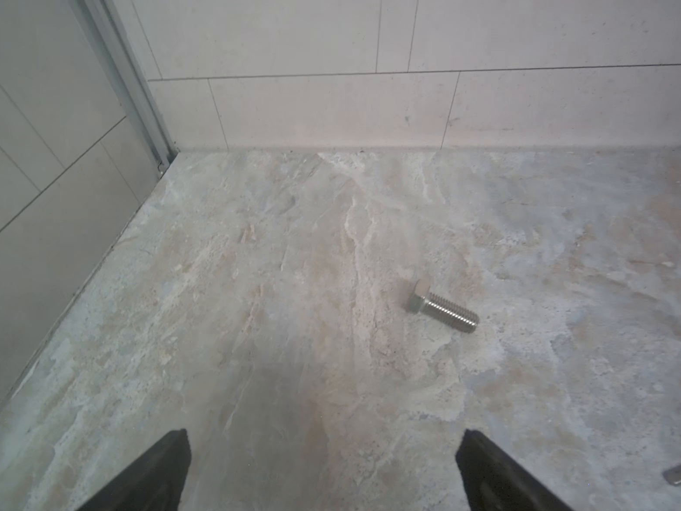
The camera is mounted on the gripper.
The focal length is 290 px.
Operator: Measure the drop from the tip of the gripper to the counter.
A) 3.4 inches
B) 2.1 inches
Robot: A) 3.4 inches
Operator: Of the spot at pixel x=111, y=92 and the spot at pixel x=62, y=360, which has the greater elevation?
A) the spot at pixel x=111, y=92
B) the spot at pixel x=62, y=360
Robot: A) the spot at pixel x=111, y=92
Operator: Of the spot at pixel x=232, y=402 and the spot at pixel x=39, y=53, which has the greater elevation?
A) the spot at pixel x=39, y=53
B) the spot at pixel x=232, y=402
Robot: A) the spot at pixel x=39, y=53
